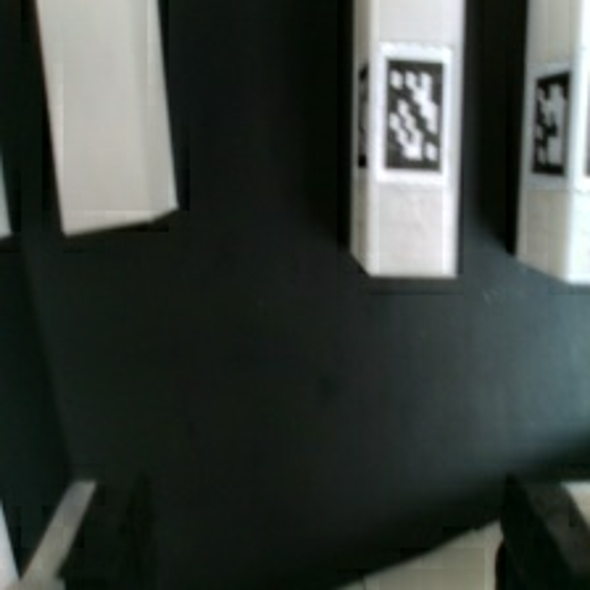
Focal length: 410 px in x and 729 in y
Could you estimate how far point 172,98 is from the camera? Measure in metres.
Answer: ~0.168 m
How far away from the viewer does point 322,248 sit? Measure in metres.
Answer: ~0.173 m
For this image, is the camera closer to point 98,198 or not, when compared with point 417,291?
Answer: Yes
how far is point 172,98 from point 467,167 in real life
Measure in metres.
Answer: ~0.120 m
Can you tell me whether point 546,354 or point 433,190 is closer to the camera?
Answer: Point 433,190
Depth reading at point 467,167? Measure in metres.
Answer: ~0.170 m
